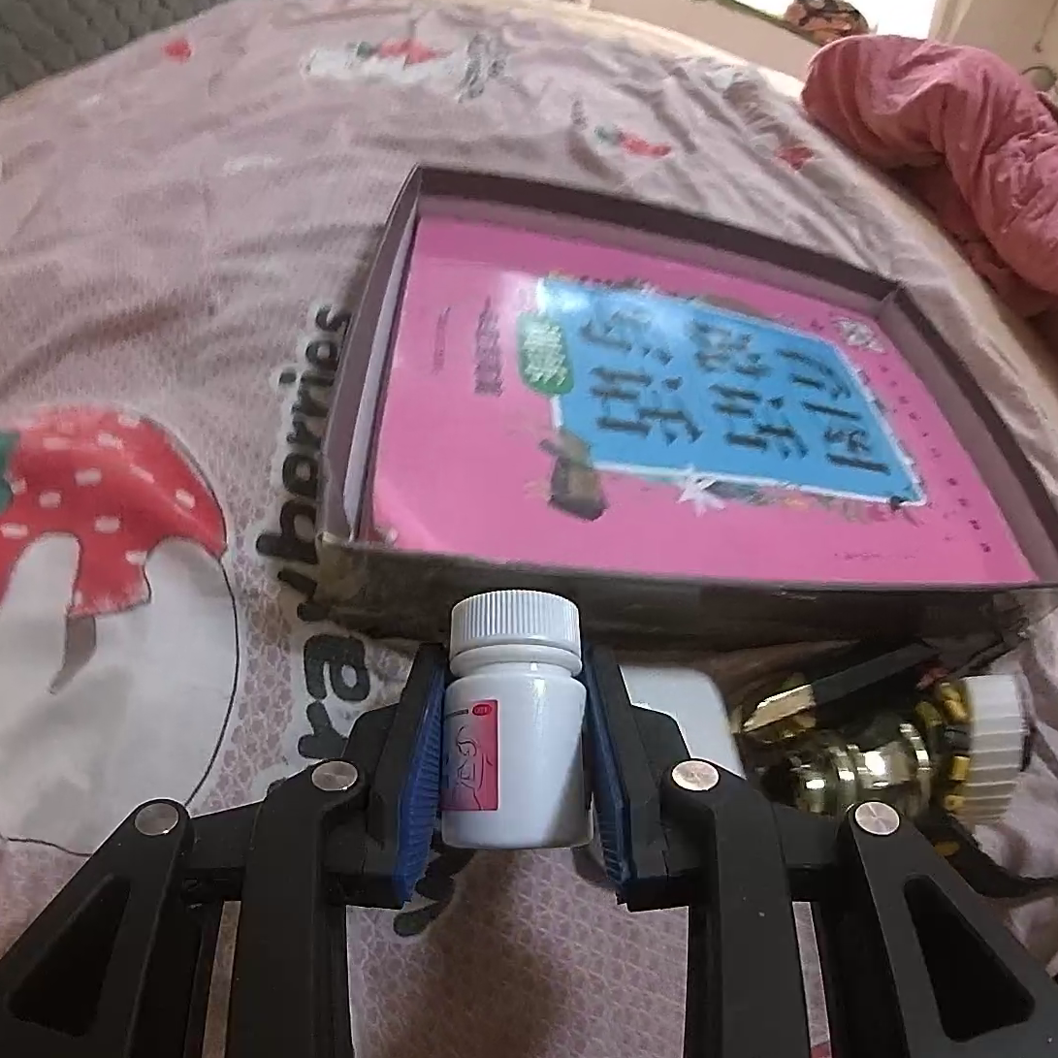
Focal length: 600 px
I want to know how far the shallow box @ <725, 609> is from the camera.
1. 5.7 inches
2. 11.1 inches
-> 1
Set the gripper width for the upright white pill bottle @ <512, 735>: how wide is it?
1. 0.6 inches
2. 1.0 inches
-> 2
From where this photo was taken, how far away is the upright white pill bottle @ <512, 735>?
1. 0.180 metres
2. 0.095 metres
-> 2
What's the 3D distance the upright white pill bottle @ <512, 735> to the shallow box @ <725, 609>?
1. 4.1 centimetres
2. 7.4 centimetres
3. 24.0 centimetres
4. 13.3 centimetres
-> 2
